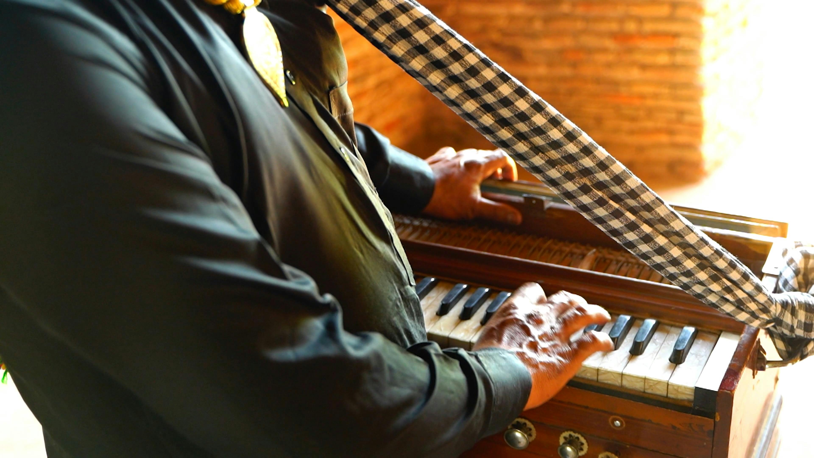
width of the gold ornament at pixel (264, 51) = 2.5 cm
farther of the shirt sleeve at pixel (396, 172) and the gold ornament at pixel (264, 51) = the shirt sleeve
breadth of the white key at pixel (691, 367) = 1.9 cm
